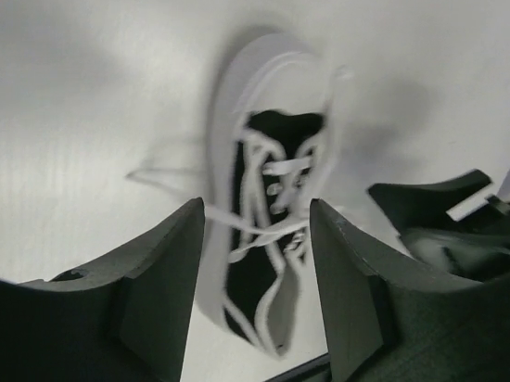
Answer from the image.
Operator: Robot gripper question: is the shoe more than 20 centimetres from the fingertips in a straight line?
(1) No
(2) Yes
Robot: 1
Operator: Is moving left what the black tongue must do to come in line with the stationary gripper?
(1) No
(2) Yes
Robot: 2
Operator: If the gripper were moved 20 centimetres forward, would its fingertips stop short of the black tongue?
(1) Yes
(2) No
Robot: 2
